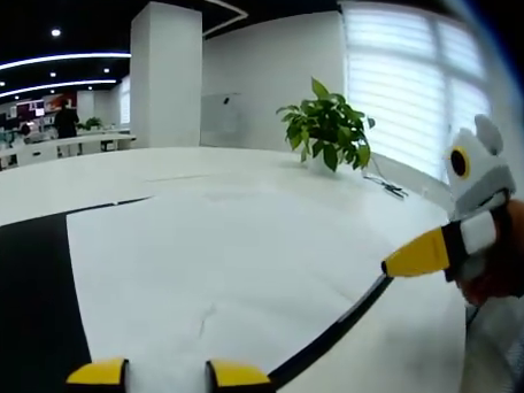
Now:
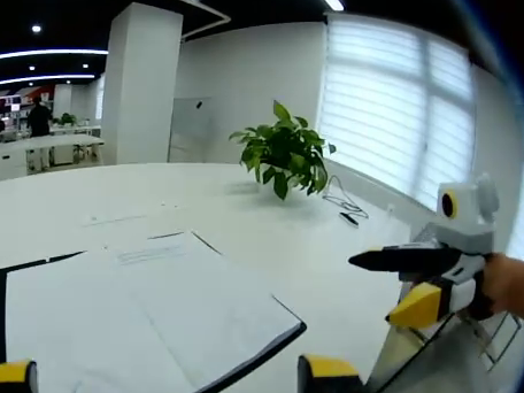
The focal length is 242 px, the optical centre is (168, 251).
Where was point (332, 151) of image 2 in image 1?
[371, 125]
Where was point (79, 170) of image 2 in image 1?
[120, 152]
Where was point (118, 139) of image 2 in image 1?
[149, 136]
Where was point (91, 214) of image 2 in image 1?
[150, 175]
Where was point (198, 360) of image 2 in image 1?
[333, 279]
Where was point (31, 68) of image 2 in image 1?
[52, 74]
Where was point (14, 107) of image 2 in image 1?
[38, 112]
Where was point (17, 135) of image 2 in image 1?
[45, 137]
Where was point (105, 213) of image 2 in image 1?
[165, 174]
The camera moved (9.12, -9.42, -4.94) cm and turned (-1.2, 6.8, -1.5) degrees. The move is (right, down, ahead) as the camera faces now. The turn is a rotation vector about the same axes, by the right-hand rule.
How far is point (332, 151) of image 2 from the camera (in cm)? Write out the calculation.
Match in image 1: (371, 125)
Lens distortion: too large to triangulate
Depth ≈ 72.2 cm
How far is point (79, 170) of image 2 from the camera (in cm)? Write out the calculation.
Match in image 1: (120, 152)
Lens distortion: too large to triangulate
Depth ≈ 97.0 cm
